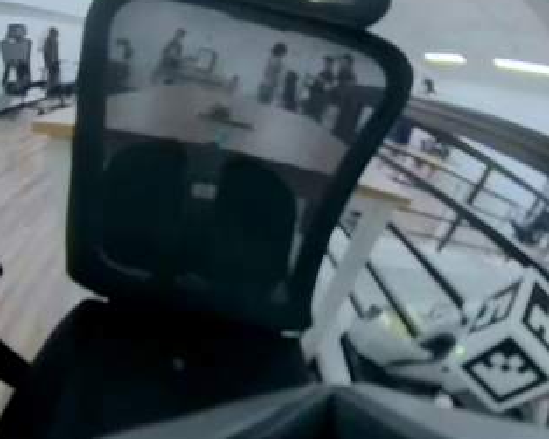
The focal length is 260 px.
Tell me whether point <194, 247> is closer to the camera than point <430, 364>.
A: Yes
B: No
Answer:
B: No
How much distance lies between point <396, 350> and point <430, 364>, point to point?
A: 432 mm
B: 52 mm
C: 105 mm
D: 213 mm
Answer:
B: 52 mm
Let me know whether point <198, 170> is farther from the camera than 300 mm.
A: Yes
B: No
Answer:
A: Yes
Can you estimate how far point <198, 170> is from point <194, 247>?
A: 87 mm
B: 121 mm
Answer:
B: 121 mm
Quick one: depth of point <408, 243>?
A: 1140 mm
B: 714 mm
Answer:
B: 714 mm
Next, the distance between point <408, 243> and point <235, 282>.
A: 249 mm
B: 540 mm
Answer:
B: 540 mm
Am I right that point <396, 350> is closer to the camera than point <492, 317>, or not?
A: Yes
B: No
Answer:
B: No
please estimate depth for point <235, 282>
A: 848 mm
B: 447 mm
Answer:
B: 447 mm
